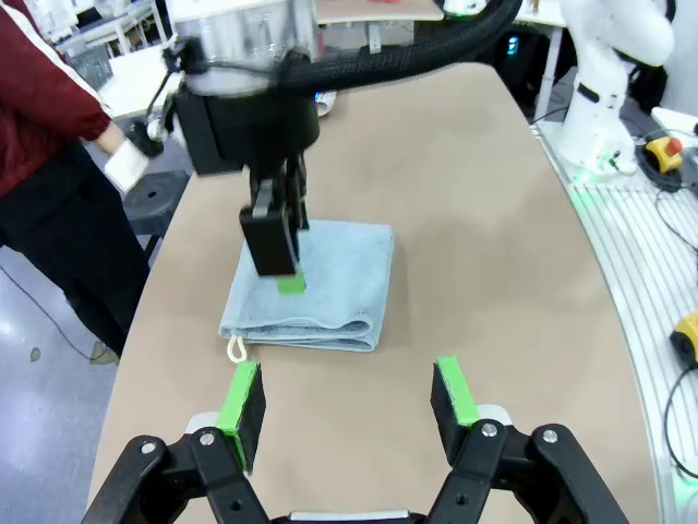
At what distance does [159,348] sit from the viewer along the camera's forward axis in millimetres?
422

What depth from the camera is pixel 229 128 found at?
228mm

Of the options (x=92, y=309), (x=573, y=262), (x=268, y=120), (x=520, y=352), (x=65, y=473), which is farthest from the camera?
(x=65, y=473)

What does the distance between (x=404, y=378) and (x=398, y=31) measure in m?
3.115

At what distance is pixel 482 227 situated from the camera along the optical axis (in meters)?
0.496

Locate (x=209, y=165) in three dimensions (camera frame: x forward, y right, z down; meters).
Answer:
(0.254, -0.095, -0.071)

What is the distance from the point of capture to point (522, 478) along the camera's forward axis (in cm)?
8.7

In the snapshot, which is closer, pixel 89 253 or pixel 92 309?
pixel 89 253

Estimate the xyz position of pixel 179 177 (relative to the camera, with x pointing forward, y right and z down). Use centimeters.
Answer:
(140.5, -65.0, -35.1)

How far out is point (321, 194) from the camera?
21.99 inches

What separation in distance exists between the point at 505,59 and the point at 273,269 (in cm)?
225.2

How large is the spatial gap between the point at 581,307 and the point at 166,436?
483mm

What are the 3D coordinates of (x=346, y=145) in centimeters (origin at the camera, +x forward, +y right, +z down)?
(63.1, -0.3, -20.2)

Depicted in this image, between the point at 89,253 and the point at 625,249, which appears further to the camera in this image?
the point at 89,253

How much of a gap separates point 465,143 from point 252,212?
48.6cm

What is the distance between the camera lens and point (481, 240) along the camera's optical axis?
48.2 centimetres

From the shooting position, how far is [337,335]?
0.405 metres

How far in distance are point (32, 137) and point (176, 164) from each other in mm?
1826

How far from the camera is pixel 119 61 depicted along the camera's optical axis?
1205 mm

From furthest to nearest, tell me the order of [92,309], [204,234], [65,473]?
[65,473] > [92,309] > [204,234]

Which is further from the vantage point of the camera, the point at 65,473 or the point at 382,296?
the point at 65,473

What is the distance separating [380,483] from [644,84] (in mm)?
3449

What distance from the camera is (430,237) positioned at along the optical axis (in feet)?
1.612
